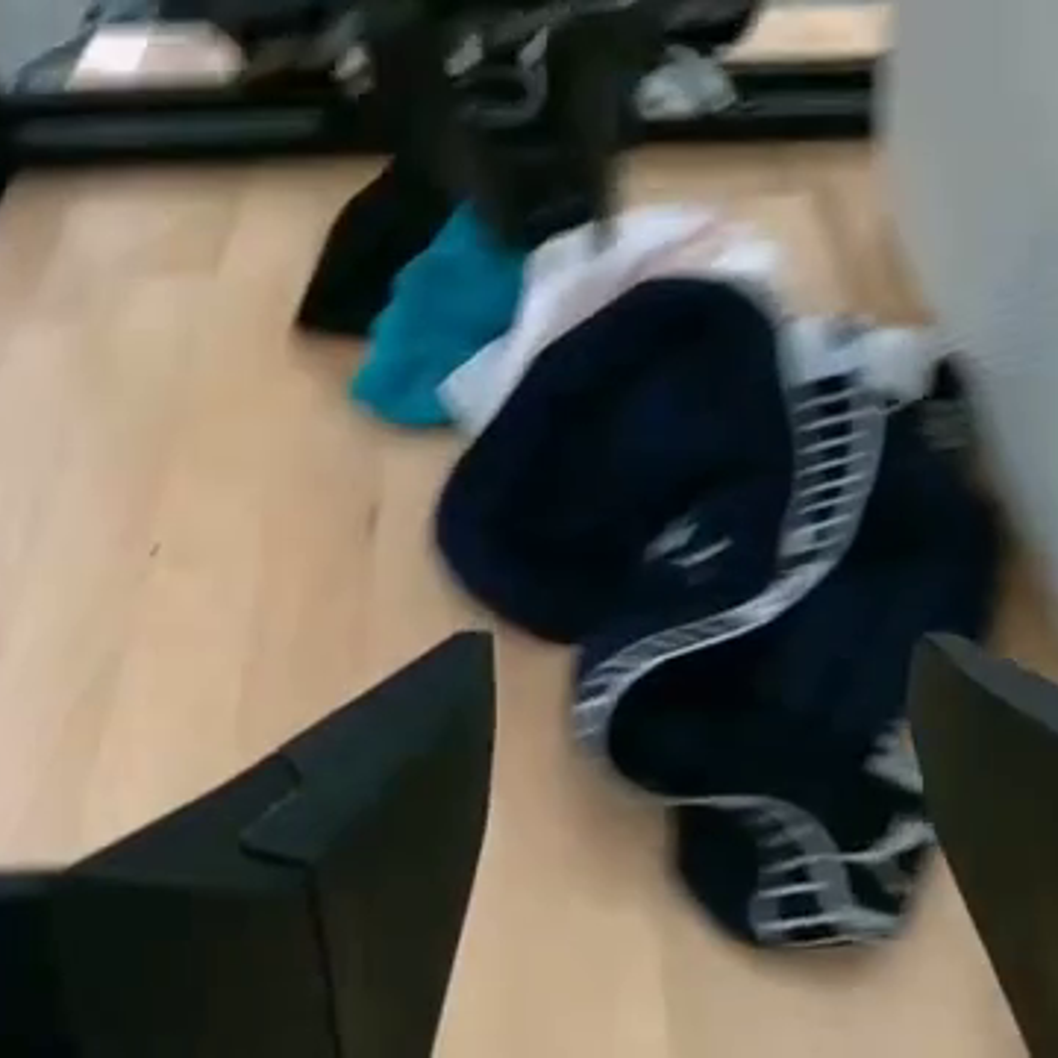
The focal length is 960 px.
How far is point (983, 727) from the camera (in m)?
0.088
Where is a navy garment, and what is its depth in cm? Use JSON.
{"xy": [712, 518], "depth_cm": 35.7}
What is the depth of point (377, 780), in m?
0.070
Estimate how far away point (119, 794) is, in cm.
33.6
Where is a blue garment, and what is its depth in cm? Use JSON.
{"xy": [451, 310], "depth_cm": 45.7}
